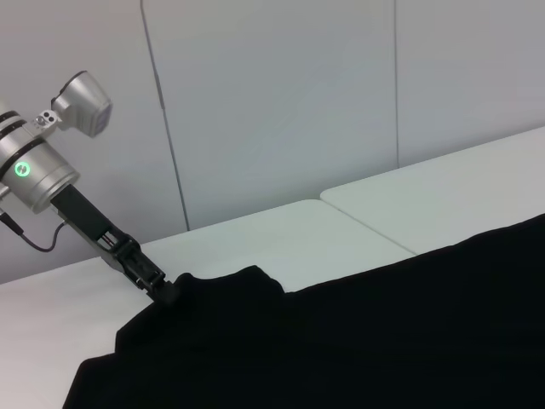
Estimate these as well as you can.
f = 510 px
Looking through the camera, the point at (448,207) is about seventy-four centimetres away.
Measured from the camera, the point at (34,161) is forty-nine centimetres away.
The camera is separated from the point at (324,257) by sixty-four centimetres.
Between the point at (319,100) and the point at (18,308), the one more in the foreground is the point at (18,308).
Along the camera's viewing axis, the point at (525,198) is seventy-four centimetres out.
The camera is separated from the point at (329,24) by eighty centimetres.
